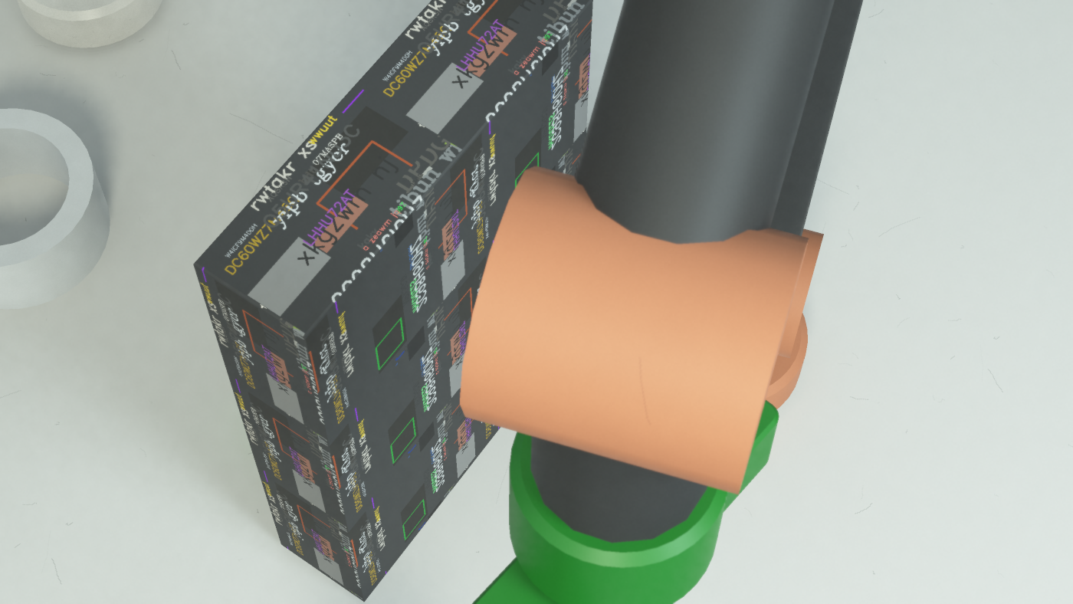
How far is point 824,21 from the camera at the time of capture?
1.545 feet

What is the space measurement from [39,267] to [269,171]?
0.148 metres

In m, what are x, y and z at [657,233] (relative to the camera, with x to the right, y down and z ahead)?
(0.029, -0.016, 0.453)

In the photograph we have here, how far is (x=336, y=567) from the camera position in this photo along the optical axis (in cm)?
97.3

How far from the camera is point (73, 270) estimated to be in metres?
1.067

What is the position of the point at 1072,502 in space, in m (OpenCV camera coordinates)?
(0.286, 0.107, 1.022)

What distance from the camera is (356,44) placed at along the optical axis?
115.9cm

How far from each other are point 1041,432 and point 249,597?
43.4cm

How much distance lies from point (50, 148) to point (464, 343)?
314mm

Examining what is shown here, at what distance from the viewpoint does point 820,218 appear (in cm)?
110.3

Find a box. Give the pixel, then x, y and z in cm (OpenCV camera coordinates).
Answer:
(388, 273), at (-5.9, -1.1, 76.6)

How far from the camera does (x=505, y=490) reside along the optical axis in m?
1.023

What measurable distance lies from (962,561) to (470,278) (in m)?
0.327

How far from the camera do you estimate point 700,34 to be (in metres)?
0.454

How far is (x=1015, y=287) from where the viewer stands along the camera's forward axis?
108.3 cm

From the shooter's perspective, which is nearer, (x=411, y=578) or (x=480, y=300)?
(x=480, y=300)

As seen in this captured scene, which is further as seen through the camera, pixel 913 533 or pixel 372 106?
pixel 913 533

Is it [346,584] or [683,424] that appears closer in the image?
[683,424]
